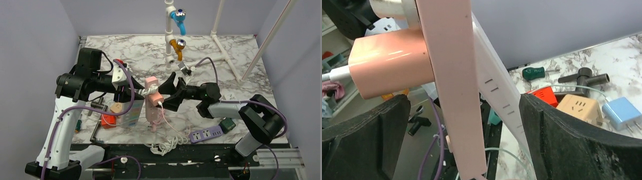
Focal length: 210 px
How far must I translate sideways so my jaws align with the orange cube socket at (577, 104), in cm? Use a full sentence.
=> Relative to the jaws, the side-to-side position of the orange cube socket at (577, 104) is 18.9 cm to the right.
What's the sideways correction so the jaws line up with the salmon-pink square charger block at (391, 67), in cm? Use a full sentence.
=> The side-to-side move that centers the gripper on the salmon-pink square charger block at (391, 67) is 3.8 cm to the left.
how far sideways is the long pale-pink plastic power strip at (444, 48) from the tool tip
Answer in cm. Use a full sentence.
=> To line the gripper up with the long pale-pink plastic power strip at (444, 48), it needs to move 1.0 cm to the left.
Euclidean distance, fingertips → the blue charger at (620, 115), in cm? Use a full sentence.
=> The blue charger at (620, 115) is located 32.0 cm from the end effector's fingertips.
